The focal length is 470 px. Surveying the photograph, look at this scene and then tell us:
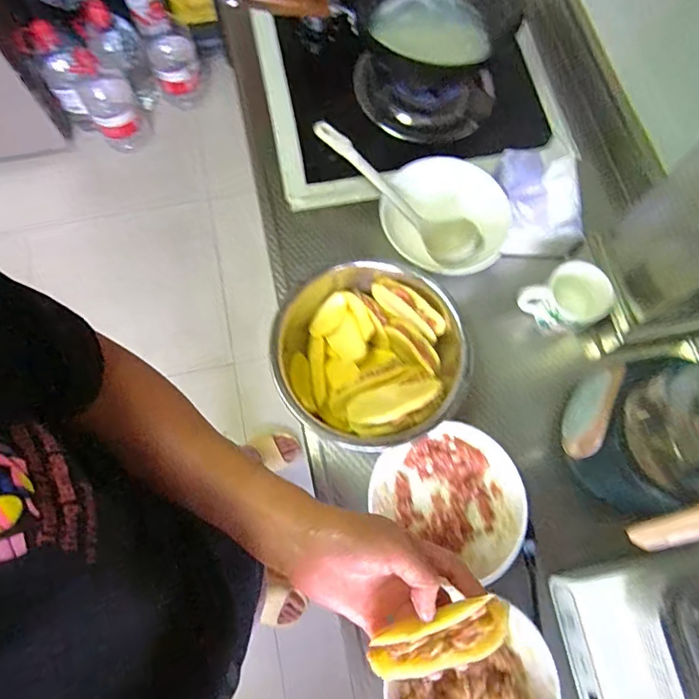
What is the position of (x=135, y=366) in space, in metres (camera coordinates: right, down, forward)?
(-0.167, 0.013, 0.371)

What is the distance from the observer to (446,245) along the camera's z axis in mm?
655

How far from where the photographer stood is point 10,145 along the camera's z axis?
1.621 metres

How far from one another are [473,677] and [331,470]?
0.273 m

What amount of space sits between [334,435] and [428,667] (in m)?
0.249

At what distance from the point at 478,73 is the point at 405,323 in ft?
1.345

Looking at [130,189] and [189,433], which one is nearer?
[189,433]

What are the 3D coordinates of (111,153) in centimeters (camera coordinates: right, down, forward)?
(-86.2, -71.0, 172.1)

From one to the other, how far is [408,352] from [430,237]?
0.176m

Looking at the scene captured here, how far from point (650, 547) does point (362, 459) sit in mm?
313

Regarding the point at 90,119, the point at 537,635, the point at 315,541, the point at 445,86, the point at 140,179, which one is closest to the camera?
the point at 315,541

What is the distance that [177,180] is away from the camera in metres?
1.703

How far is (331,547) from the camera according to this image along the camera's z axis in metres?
0.329

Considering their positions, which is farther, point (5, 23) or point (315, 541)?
point (5, 23)

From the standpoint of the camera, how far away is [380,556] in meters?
0.326

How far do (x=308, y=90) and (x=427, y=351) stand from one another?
21.57 inches

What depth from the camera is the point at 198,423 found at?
0.371 m

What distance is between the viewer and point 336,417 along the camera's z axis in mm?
601

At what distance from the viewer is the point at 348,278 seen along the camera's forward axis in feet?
2.017

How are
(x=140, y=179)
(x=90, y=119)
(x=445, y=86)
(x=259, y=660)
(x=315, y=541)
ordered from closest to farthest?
(x=315, y=541) → (x=445, y=86) → (x=259, y=660) → (x=90, y=119) → (x=140, y=179)

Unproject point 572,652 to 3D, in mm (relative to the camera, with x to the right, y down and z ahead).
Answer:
(247, 335, 525)

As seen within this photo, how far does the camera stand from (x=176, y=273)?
170.2 cm

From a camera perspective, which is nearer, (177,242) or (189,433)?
(189,433)
